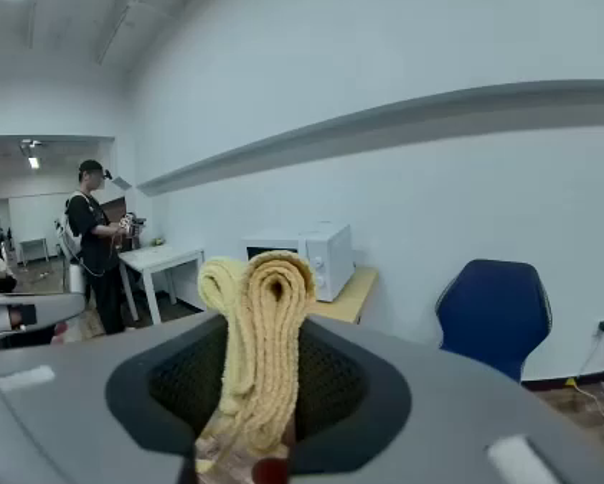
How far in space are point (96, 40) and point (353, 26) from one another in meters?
3.214

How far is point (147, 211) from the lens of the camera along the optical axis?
234.3 centimetres

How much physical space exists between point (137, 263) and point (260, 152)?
1.372m

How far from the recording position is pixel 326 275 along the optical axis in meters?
0.832

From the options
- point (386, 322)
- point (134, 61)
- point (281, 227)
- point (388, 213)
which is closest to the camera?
point (388, 213)

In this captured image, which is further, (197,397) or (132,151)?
(132,151)

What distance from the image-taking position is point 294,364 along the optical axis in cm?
9.9

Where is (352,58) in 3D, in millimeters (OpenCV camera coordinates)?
(284, -883, 847)

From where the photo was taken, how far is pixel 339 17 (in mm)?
797

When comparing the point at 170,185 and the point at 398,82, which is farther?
the point at 170,185

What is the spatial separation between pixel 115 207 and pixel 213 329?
4174 mm

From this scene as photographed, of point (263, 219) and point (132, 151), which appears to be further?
point (132, 151)

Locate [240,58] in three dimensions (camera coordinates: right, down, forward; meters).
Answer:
(-0.381, -1.246, 1.118)

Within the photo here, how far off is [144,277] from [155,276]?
1.388 meters

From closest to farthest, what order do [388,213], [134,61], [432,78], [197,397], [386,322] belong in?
1. [197,397]
2. [432,78]
3. [388,213]
4. [386,322]
5. [134,61]

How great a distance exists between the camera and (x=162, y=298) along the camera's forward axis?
2516 millimetres

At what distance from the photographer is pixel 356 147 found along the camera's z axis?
109.5 centimetres

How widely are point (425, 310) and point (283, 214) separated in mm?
1000

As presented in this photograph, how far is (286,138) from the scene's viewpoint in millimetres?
1218

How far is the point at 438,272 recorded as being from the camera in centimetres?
104.3

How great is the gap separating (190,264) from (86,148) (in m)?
3.841

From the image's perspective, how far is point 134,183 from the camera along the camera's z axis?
221.4 cm

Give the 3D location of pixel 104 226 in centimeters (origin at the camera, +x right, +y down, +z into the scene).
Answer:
(-157.6, -7.7, 130.9)
